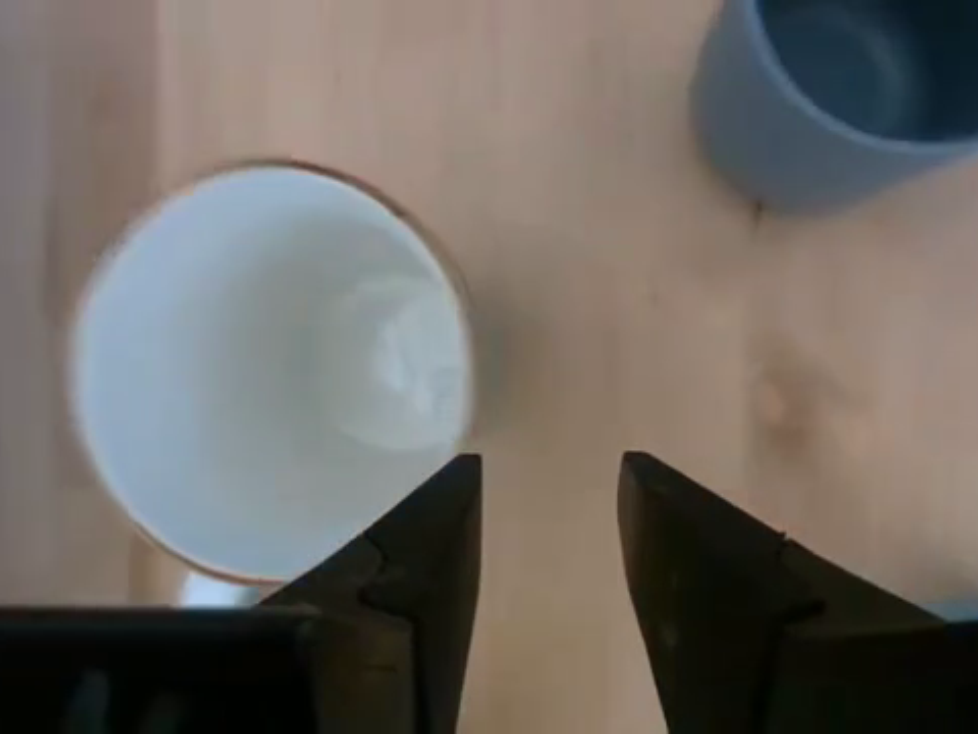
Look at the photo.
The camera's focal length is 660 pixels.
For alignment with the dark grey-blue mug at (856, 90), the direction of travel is right.
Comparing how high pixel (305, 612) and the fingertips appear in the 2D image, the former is lower.
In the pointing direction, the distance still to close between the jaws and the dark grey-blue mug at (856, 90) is 157 mm.
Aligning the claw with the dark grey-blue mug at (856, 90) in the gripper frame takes 119 mm to the right and 71 mm up.
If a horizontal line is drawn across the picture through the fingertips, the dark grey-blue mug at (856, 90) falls above it.
